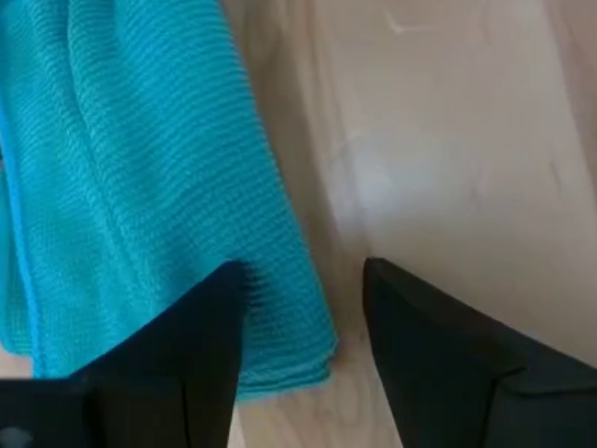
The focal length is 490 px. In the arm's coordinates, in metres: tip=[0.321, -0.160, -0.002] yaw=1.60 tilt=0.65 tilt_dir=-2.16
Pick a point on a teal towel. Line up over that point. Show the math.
Teal towel: pixel (140, 198)
Going straight down, the gripper lands at: (299, 281)
Offset right in the picture: about -0.036 m
Offset up in the picture: about 0.019 m
Picture right, in the arm's axes = (cos(yaw), sin(yaw)) = (cos(1.60), sin(1.60)) = (-0.029, 1.000)
Picture up, in the arm's axes = (-sin(yaw), cos(yaw)) = (-1.000, -0.029)
Move = offset right * picture right + offset up * picture up = -0.036 * (-0.029, 1.000) + 0.019 * (-1.000, -0.029) = (-0.018, -0.037) m
New position = tip + move = (0.321, -0.160) + (-0.018, -0.037) = (0.303, -0.197) m
Length of the move = sqrt((-0.018)^2 + (-0.037)^2) = 0.041 m
Already lined up (within 0.02 m)? 0.041 >= 0.02, so no
